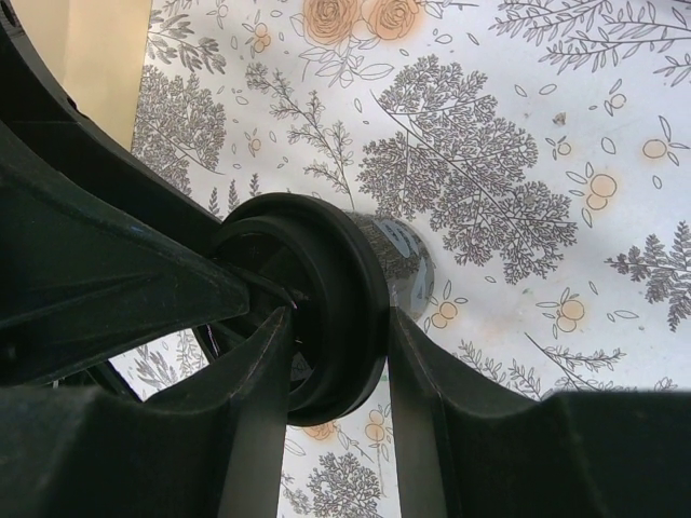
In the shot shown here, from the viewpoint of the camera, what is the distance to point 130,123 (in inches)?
13.06

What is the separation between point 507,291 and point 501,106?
0.308 feet

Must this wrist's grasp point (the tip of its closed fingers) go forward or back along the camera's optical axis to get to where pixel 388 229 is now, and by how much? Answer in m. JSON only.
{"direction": "forward", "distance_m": 0.050}

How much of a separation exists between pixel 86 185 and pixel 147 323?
0.057 metres

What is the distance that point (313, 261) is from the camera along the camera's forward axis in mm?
138

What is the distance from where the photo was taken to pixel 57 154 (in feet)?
0.483

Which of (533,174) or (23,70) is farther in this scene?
(533,174)

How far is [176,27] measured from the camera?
306mm

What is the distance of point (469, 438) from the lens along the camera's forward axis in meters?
0.050

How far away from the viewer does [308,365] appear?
144 mm

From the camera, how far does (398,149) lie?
9.36 inches

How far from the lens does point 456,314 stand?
232mm

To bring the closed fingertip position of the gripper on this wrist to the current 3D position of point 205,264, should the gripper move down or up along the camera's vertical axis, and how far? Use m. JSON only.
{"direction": "up", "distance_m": 0.019}

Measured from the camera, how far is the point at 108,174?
15.5 cm

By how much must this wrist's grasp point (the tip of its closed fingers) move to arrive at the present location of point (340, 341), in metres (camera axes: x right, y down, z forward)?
(0.000, 0.006, -0.012)

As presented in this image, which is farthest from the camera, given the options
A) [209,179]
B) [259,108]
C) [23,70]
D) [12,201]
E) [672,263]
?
[209,179]

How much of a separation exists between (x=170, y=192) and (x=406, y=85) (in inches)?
5.53

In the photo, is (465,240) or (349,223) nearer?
(349,223)

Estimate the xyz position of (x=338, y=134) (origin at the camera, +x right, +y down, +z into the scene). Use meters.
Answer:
(-0.004, -0.077, 0.254)

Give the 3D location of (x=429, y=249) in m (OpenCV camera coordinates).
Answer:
(0.046, -0.008, 0.235)

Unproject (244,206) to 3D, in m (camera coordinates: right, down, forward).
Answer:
(-0.041, -0.023, 0.170)

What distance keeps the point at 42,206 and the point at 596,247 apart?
218 mm

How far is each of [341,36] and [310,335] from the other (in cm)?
18.9

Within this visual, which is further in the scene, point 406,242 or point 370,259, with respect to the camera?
point 406,242

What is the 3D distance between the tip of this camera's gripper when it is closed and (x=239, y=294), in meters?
0.039

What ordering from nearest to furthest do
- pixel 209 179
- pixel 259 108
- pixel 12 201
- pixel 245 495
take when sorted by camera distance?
pixel 245 495, pixel 12 201, pixel 259 108, pixel 209 179

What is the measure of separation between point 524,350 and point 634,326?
0.050 m
